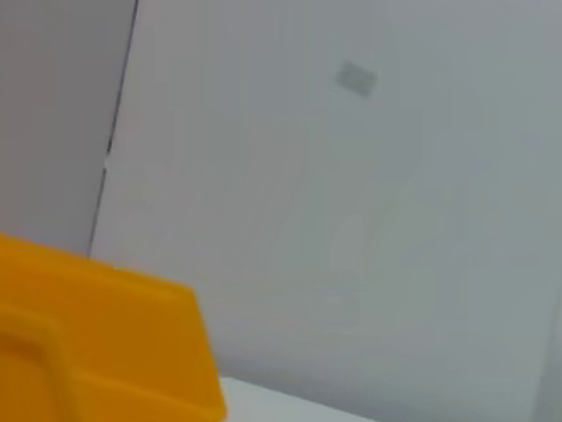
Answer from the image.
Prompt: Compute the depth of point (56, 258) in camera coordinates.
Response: 572mm

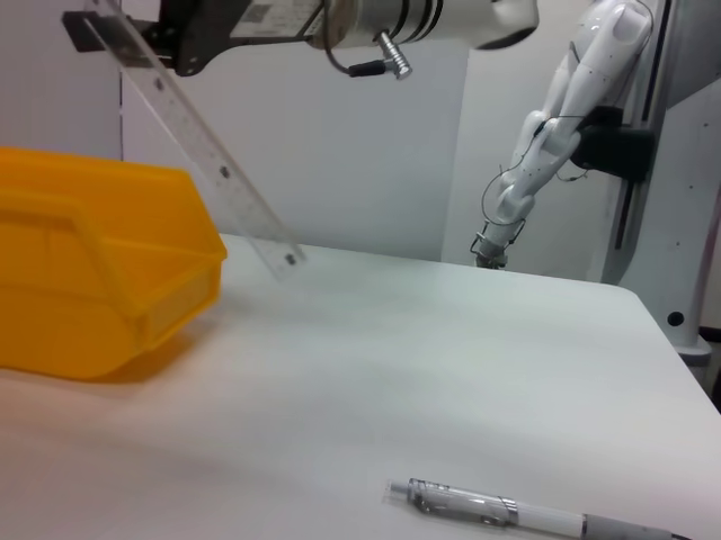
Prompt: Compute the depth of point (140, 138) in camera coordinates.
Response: 837mm

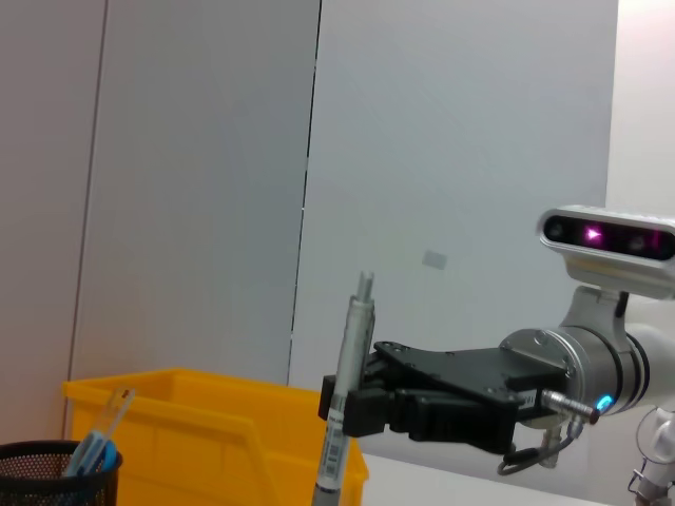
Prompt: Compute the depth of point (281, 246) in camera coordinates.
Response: 886mm

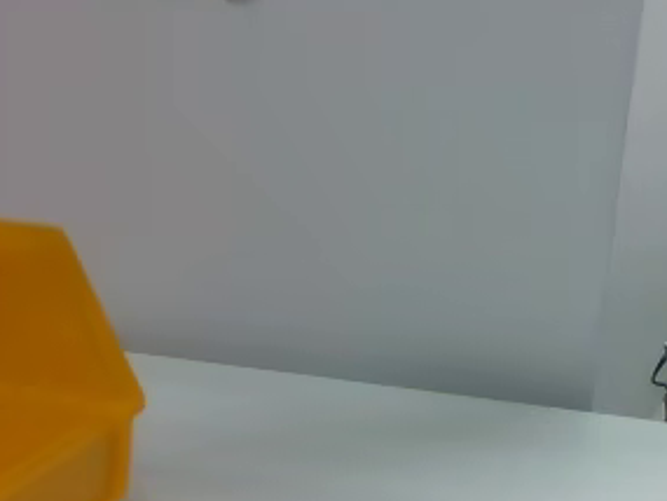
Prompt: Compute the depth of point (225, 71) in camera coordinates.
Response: 821mm

